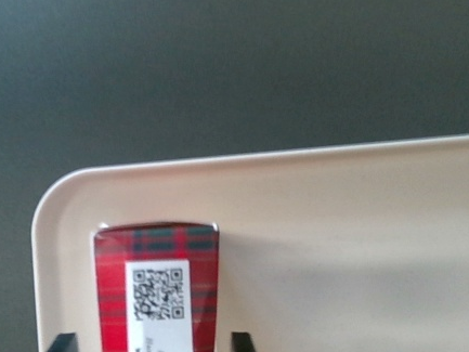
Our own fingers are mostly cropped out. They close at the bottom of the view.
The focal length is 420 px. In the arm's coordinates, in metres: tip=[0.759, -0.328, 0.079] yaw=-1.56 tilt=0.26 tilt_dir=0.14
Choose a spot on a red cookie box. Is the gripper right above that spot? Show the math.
Red cookie box: pixel (156, 336)
Going straight down, the gripper lands at: (149, 345)
Offset right in the image ≈ 0.006 m
Offset up in the image ≈ 0.011 m
Image right, in the arm's axes = (cos(yaw), sin(yaw)) = (cos(-1.56), sin(-1.56)) = (0.011, -1.000)
Image up, in the arm's axes = (-sin(yaw), cos(yaw)) = (1.000, 0.011)
Move = offset right × image right + offset up × image up = 0.006 × (0.011, -1.000) + 0.011 × (1.000, 0.011) = (0.011, -0.006) m
Goal = tip + move = (0.759, -0.328) + (0.011, -0.006) = (0.770, -0.334) m
Distance to move = √(0.011² + (-0.006)²) = 0.013 m
Lined up (within 0.02 m)? 0.013 < 0.02, so yes
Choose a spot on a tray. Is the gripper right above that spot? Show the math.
Tray: pixel (351, 260)
Going straight down, the gripper lands at: (149, 345)
Offset right in the image ≈ 0.104 m
Offset up in the image ≈ 0.030 m
Image right, in the arm's axes = (cos(yaw), sin(yaw)) = (cos(-1.56), sin(-1.56)) = (0.011, -1.000)
Image up, in the arm's axes = (-sin(yaw), cos(yaw)) = (1.000, 0.011)
Move = offset right × image right + offset up × image up = 0.104 × (0.011, -1.000) + 0.030 × (1.000, 0.011) = (0.031, -0.104) m
Goal = tip + move = (0.759, -0.328) + (0.031, -0.104) = (0.790, -0.432) m
Distance to move = √(0.031² + (-0.104)²) = 0.109 m
Lined up (within 0.02 m)? 0.109 ≥ 0.02, so no
